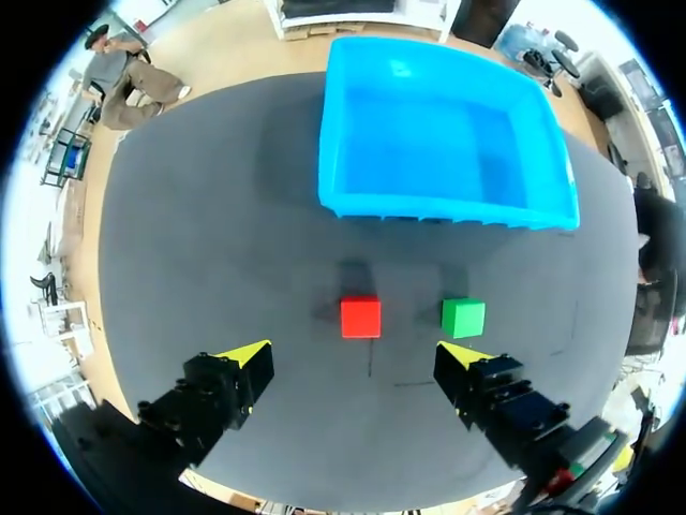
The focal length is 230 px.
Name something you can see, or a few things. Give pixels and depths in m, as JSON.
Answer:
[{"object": "box", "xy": [440, 205], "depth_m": 0.126}, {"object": "green cube", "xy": [463, 318], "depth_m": 0.168}, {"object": "red cube", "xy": [361, 315], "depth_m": 0.171}]

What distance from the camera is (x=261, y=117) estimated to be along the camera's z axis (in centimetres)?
19.7

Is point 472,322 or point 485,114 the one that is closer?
point 472,322

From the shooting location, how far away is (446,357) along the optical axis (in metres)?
0.09

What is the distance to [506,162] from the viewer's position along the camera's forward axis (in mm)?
190

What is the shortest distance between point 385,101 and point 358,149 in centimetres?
6.8

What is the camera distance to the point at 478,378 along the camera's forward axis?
0.06m

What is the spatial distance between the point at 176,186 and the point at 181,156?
1.60 inches

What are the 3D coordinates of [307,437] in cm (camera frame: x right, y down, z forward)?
(-5.3, 20.1, 19.8)

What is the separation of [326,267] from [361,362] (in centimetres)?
9.4

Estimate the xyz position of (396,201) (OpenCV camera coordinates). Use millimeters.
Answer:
(25, -36, 126)

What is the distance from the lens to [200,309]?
0.20 metres

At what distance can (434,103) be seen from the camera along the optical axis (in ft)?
0.62

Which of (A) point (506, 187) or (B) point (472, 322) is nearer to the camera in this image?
(B) point (472, 322)

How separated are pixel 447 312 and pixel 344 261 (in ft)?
0.34

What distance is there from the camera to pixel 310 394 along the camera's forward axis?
197mm

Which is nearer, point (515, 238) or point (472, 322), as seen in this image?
point (472, 322)

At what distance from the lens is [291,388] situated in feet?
0.65
